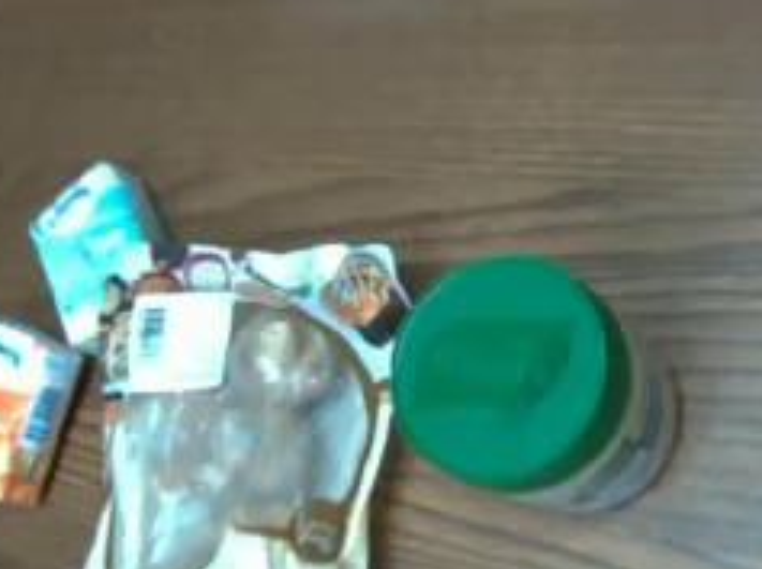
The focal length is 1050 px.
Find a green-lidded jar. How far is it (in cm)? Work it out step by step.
Location: (532, 390)
Edges: (455, 473), (612, 316)
Size in the image = sqrt((612 - 455)^2 + (473 - 316)^2) = 222 px
Real size: about 6.0 cm
Distance = focal length * real size / size in the image = 1050 * 6.0 / 222 = 28.4 cm
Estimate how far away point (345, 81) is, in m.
0.44
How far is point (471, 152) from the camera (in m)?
0.41
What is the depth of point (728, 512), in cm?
33.3
